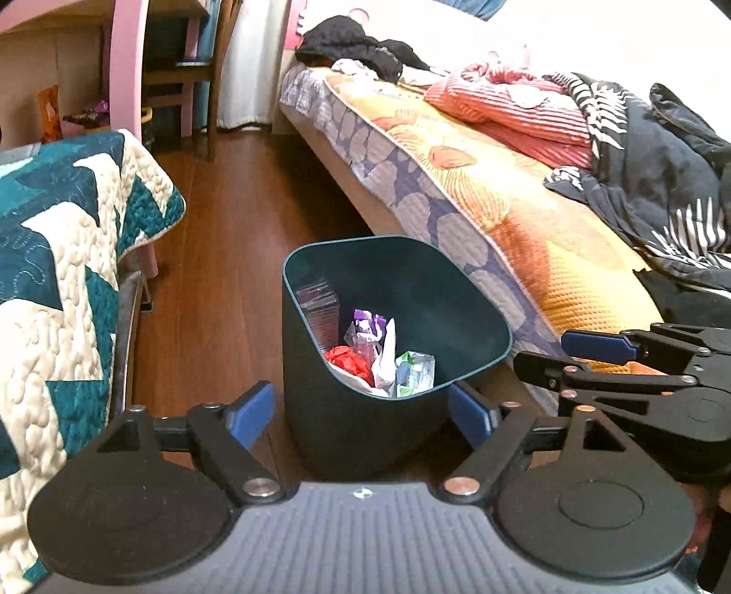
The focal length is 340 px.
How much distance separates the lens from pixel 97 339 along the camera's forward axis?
10.65 inches

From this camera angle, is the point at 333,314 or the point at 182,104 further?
the point at 182,104

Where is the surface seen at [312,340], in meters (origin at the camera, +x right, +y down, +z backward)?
(-0.042, 0.032, -0.290)

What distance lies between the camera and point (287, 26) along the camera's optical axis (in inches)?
46.12

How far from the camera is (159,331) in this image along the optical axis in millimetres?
594

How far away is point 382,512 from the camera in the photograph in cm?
5.2

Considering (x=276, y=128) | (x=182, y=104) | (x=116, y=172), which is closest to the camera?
(x=116, y=172)

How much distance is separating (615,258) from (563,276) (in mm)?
109

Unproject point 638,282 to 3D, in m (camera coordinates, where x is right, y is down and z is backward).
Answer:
(0.326, -0.024, -0.302)

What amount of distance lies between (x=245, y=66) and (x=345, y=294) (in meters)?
1.524

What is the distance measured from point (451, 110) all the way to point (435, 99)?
0.093m

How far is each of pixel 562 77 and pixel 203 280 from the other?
952 mm

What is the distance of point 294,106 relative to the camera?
1129 millimetres

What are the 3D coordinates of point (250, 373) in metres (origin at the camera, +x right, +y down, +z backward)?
(-0.199, 0.127, -0.581)

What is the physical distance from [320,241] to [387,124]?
16.31 inches

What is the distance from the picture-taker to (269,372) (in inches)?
23.35

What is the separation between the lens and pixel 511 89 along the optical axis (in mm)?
577

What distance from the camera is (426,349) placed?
0.486 metres

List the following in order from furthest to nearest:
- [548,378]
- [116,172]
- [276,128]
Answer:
[276,128] > [116,172] > [548,378]

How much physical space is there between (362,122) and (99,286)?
60.4 cm

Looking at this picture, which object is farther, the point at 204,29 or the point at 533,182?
the point at 204,29

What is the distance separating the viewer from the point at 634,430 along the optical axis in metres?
0.086

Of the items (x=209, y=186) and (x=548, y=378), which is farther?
(x=209, y=186)
